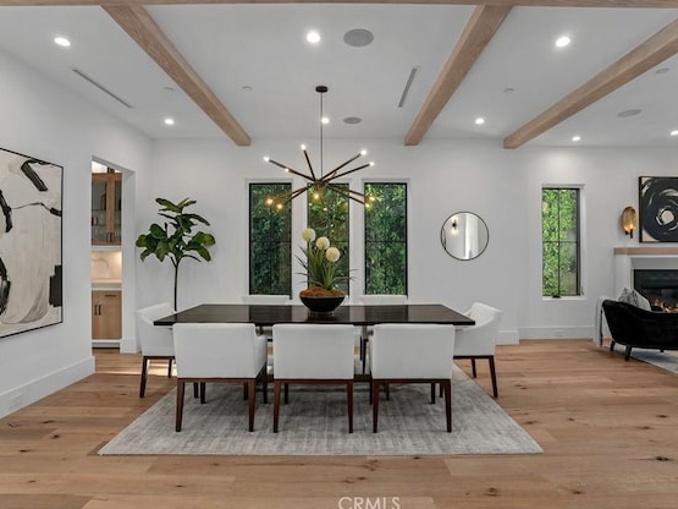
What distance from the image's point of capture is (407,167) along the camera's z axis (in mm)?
6287

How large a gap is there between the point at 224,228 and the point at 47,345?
9.03 feet

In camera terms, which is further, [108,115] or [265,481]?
[108,115]

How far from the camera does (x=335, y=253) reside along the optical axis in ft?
12.2

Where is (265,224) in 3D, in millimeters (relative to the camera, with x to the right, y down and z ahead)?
(-1079, -440, 6440)

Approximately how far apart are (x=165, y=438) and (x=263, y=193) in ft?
13.3

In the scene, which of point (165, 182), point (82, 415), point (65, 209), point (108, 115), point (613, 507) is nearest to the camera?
point (613, 507)

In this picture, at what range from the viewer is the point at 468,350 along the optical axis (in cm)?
383

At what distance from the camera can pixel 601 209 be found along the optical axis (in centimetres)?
663

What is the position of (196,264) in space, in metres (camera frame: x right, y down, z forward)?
(-2.03, 0.15, 6.20)

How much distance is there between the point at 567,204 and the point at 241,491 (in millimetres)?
6318

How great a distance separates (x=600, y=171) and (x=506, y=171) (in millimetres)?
1542

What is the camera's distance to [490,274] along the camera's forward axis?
631 cm

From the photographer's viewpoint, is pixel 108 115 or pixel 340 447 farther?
pixel 108 115

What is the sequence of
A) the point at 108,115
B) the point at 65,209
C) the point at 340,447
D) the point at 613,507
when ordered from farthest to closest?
the point at 108,115, the point at 65,209, the point at 340,447, the point at 613,507

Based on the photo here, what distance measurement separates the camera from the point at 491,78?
4.09 metres

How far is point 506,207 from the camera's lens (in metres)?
6.34

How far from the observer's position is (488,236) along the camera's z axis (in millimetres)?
6305

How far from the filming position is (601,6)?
2592mm

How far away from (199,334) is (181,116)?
3173 millimetres

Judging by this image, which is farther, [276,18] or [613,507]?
[276,18]

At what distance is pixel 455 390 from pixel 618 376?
1860mm

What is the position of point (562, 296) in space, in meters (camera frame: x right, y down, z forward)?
(3.38, 0.64, 6.69)
